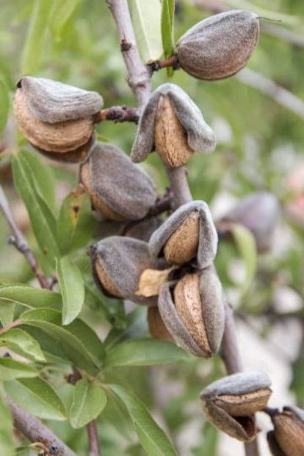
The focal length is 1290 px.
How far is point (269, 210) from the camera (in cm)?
82.2
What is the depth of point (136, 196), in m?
0.590
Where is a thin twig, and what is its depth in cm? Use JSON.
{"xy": [117, 114], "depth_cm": 55.8}
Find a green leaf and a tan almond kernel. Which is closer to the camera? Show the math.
Green leaf: pixel (36, 208), depth ≈ 61.7 cm
Tan almond kernel: pixel (170, 135), depth ≈ 53.5 cm
Compare the depths: 53.5 < 61.7
Answer: tan almond kernel
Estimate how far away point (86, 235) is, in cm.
62.2
